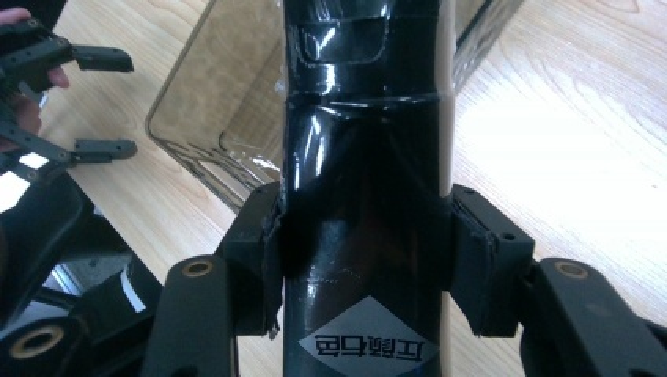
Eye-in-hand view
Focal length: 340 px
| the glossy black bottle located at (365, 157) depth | 3 in |
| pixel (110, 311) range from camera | 19 in |
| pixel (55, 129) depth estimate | 15 in |
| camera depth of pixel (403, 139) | 3 in |
